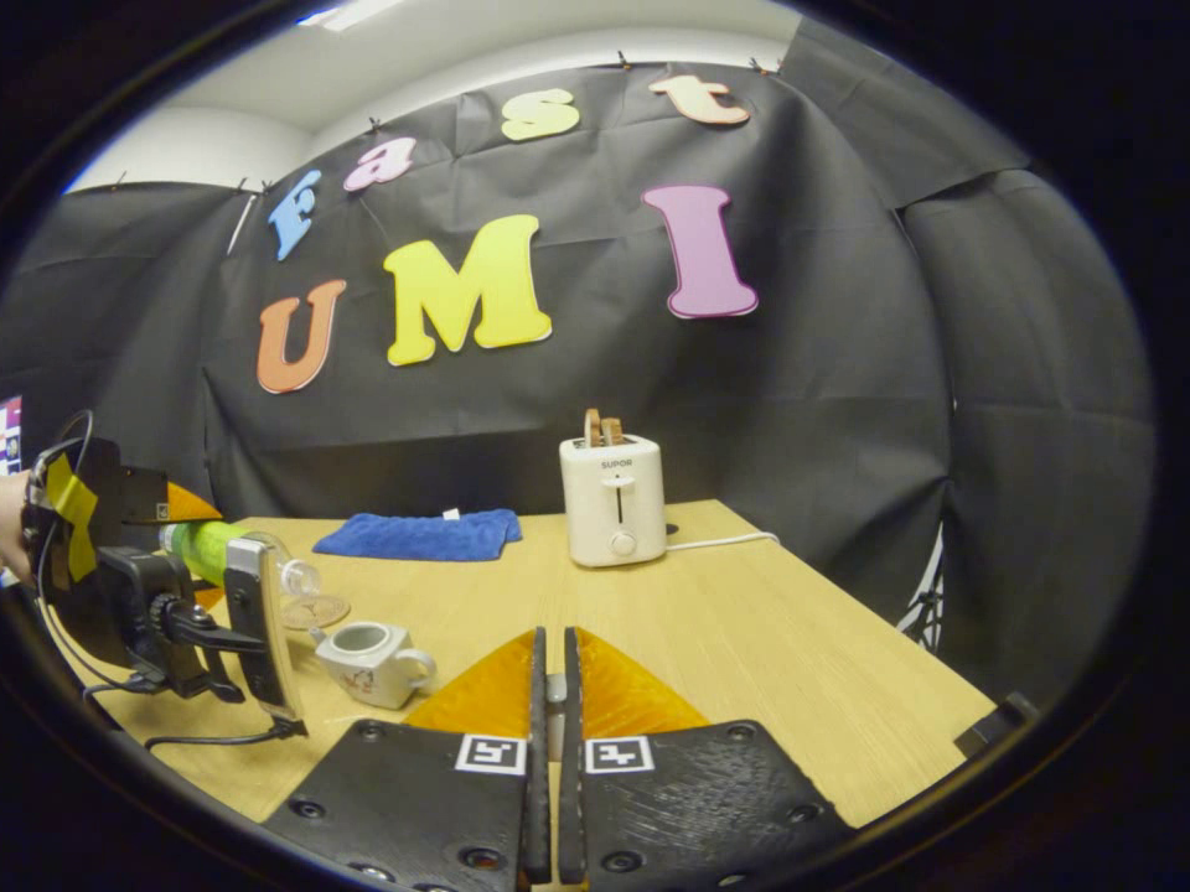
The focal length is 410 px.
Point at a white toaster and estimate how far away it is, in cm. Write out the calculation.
Pixel: (614, 502)
Edges: (565, 504), (663, 496)
Apparent size = sqrt((663 - 565)**2 + (504 - 496)**2) = 98 px
Actual size ~ 12.0 cm
Distance = focal length * actual size / apparent size = 410 * 12.0 / 98 = 50.2 cm
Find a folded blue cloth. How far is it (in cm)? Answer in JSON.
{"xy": [422, 537], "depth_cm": 65.1}
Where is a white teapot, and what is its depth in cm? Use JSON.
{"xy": [366, 657], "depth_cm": 22.7}
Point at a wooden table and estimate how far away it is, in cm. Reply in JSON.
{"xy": [756, 644], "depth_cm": 27.8}
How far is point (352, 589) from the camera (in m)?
0.474
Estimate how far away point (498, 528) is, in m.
0.683
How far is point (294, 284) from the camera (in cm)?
84.0
